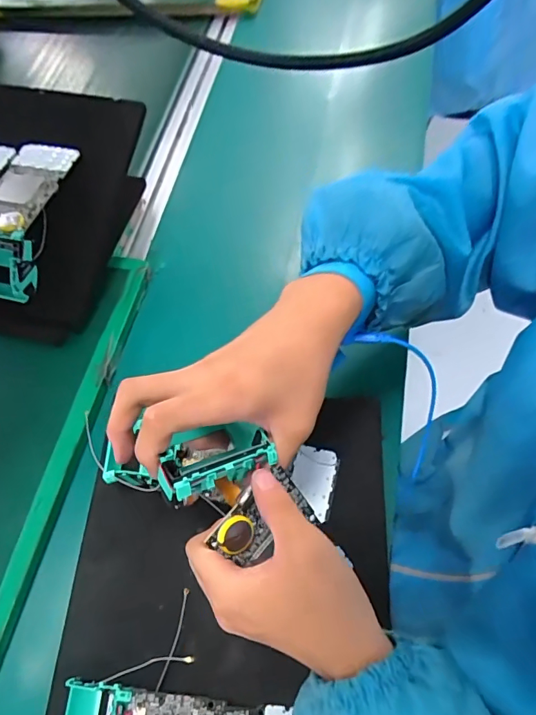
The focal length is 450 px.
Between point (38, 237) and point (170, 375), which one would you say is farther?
point (38, 237)

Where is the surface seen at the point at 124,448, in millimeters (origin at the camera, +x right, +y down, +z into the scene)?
(-89, 60, 260)

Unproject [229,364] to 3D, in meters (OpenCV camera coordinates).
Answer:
(-0.024, 0.011, 0.262)

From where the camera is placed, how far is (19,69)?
951 mm

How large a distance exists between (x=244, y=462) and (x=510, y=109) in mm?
301

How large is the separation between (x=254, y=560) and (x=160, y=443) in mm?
98

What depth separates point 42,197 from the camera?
18.06 inches

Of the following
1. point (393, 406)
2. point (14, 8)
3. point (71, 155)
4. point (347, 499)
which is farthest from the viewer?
point (14, 8)

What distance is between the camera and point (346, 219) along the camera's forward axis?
0.321 m

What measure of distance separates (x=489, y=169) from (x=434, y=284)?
10.2 cm

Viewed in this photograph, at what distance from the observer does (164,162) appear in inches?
27.42

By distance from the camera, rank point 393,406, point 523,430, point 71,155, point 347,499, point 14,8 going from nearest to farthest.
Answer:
point 523,430 → point 347,499 → point 393,406 → point 71,155 → point 14,8

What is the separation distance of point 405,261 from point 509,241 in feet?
0.350

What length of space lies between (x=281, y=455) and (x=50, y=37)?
96.6 centimetres

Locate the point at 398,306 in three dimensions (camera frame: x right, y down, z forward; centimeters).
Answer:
(8.2, -2.4, 32.5)

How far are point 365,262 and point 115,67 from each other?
962mm

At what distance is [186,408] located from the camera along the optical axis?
0.234 m

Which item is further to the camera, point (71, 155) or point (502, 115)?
point (71, 155)

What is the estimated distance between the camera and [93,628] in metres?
0.286

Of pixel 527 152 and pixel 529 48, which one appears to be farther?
pixel 529 48

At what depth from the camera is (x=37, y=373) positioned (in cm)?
45.2

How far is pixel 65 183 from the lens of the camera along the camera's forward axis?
0.505 m

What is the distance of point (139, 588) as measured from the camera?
12.15 inches
